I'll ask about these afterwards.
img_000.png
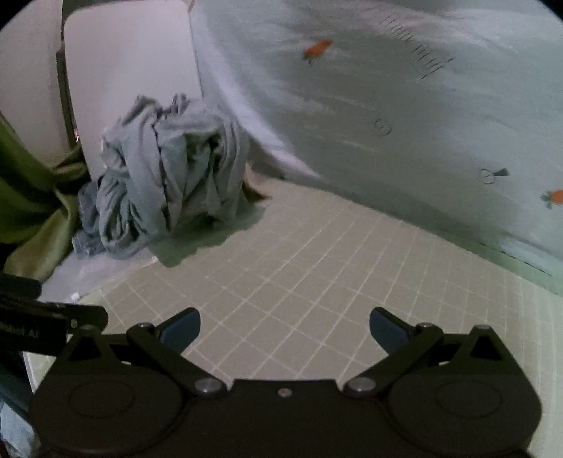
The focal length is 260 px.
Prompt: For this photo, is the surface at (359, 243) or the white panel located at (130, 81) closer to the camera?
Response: surface at (359, 243)

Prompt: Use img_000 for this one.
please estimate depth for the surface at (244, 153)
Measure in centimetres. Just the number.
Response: 41.3

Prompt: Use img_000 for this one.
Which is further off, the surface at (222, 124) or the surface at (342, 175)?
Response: surface at (342, 175)

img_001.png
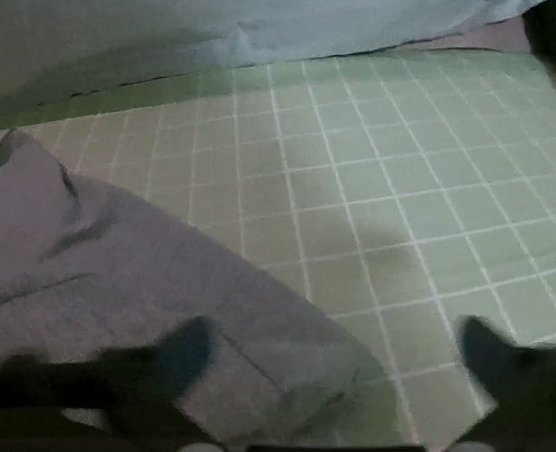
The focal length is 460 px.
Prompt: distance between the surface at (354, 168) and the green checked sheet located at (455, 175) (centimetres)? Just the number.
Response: 8.0

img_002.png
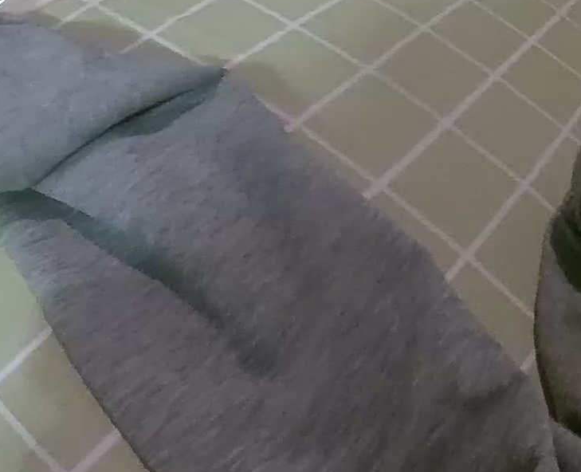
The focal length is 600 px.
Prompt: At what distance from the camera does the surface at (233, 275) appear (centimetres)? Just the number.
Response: 17.3

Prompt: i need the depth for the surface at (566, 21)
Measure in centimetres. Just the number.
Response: 28.3

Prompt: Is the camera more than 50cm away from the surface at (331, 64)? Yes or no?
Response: no

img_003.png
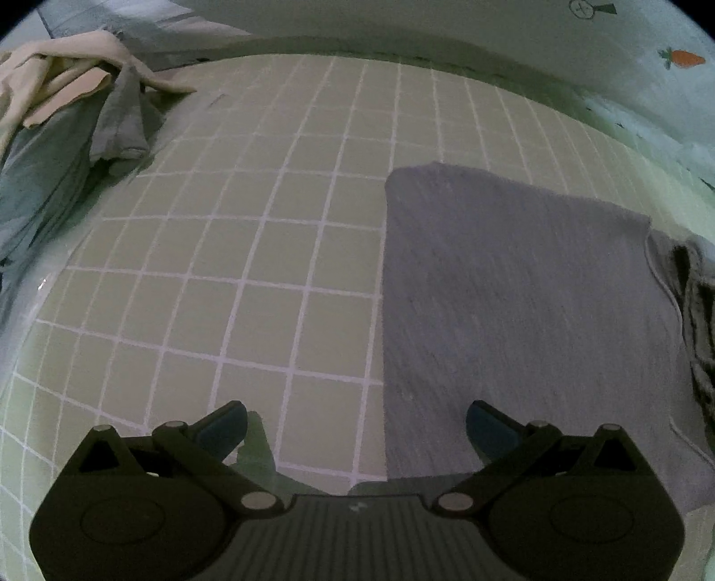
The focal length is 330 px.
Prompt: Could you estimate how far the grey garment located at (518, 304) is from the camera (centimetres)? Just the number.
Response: 19.1

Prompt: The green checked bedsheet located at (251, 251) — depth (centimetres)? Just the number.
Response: 19.7

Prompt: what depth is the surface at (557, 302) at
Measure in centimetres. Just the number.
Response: 19.4

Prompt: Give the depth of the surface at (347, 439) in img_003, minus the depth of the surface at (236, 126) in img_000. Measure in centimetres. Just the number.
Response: -23.6

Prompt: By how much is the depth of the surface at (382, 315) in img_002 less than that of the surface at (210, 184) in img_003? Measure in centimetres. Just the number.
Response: 4.5

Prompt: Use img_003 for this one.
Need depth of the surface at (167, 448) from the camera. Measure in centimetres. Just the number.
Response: 7.5

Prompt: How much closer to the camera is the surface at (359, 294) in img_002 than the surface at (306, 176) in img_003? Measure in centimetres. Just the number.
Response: 4.7

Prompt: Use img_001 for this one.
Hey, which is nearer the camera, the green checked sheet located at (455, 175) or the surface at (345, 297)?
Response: surface at (345, 297)

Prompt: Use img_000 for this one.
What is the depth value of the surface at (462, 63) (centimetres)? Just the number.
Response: 21.9

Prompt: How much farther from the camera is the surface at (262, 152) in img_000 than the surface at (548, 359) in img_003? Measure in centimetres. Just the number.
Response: 43.1

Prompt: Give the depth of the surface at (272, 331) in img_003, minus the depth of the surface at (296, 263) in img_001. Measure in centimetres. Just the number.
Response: -10.6

